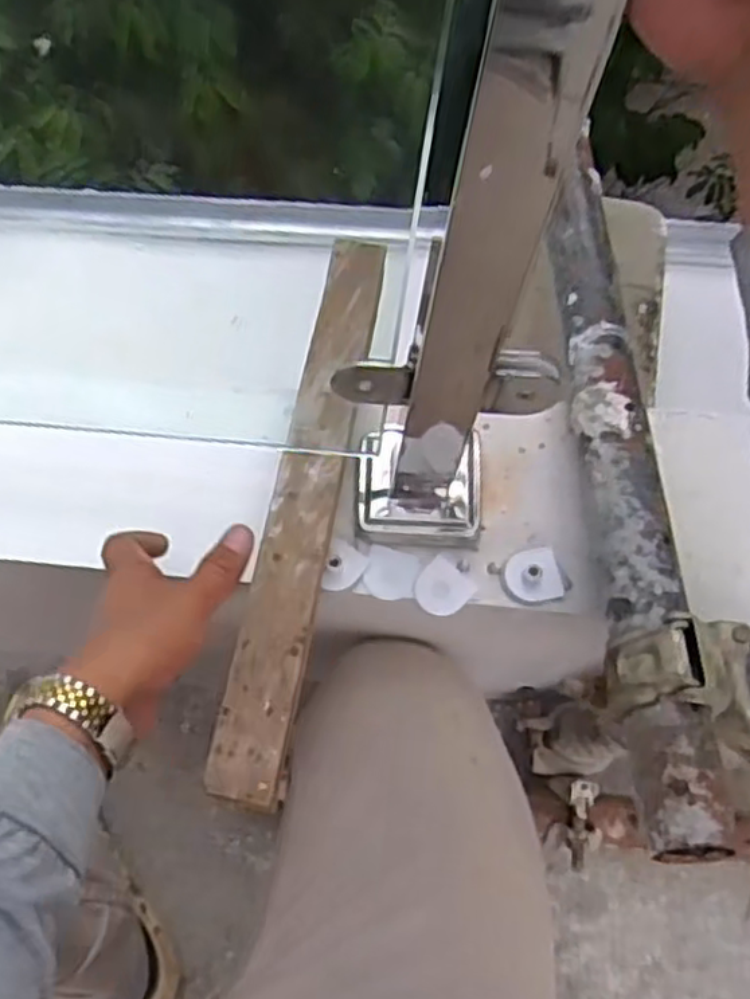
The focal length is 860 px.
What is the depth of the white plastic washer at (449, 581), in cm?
58.3
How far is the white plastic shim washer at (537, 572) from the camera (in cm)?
58.2
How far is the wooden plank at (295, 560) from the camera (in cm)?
55.1
